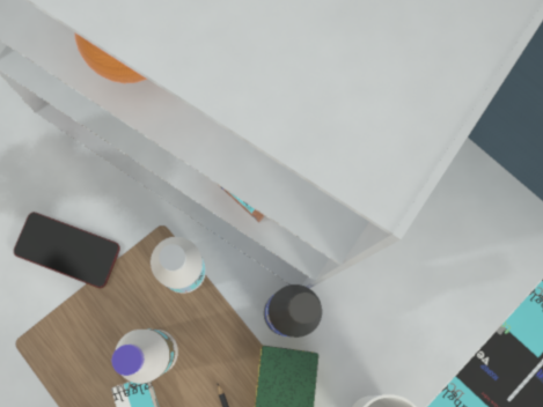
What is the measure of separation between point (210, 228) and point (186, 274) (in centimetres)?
14.4

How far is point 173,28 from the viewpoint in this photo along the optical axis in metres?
0.371

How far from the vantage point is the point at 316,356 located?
2.642 feet

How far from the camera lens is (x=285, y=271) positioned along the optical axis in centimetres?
84.6

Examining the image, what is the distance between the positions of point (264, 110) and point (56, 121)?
595 mm

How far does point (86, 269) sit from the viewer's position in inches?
32.50

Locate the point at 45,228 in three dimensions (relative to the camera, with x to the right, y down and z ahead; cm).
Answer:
(-31.6, 3.5, 83.3)

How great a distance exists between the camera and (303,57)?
1.219 feet

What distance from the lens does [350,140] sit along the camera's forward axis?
363 millimetres

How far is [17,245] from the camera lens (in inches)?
32.52

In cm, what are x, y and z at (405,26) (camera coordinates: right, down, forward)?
(7.9, -10.6, 37.9)

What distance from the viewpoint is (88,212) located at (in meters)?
0.850

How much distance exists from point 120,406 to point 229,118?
1.752ft

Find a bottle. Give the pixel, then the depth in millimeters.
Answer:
(145, 355), 620 millimeters

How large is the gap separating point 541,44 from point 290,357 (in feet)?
1.513
